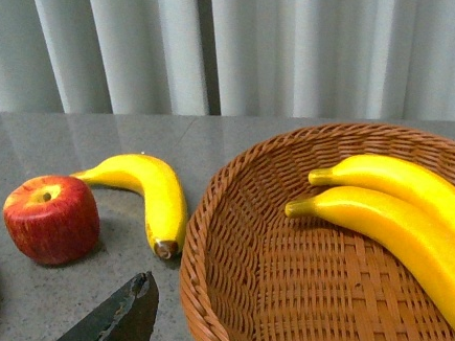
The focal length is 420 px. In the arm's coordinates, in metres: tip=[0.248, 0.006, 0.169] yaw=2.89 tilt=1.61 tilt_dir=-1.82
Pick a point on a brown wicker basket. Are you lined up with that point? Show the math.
Brown wicker basket: pixel (323, 336)
Going straight down, the gripper lands: below the image
Gap right in the image: about 0.017 m
Gap up in the image: about 0.116 m
Image right, in the arm's axes = (cos(yaw), sin(yaw)) = (cos(2.89), sin(2.89)) = (-0.969, 0.249)
Image up, in the arm's axes = (-sin(yaw), cos(yaw)) = (-0.249, -0.969)
Move = gap right * image right + gap up * image up = 0.017 * (-0.969, 0.249) + 0.116 * (-0.249, -0.969) = (-0.045, -0.108) m
Target = tip + move = (0.248, 0.006) + (-0.045, -0.108) = (0.203, -0.102) m
Distance to move = sqrt((-0.045)^2 + (-0.108)^2) = 0.117 m
Lined up (within 0.02 m)? 0.117 >= 0.02, so no
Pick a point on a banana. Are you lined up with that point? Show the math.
Banana: pixel (447, 268)
Going straight down, the gripper lands: below the image
Gap right in the image: about 0.100 m
Gap up in the image: about 0.142 m
Image right, in the arm's axes = (cos(yaw), sin(yaw)) = (cos(2.89), sin(2.89)) = (-0.969, 0.249)
Image up, in the arm's axes = (-sin(yaw), cos(yaw)) = (-0.249, -0.969)
Move = gap right * image right + gap up * image up = 0.100 * (-0.969, 0.249) + 0.142 * (-0.249, -0.969) = (-0.132, -0.113) m
Target = tip + move = (0.248, 0.006) + (-0.132, -0.113) = (0.116, -0.107) m
Distance to move = sqrt((-0.132)^2 + (-0.113)^2) = 0.174 m
Lined up (within 0.02 m)? 0.174 >= 0.02, so no
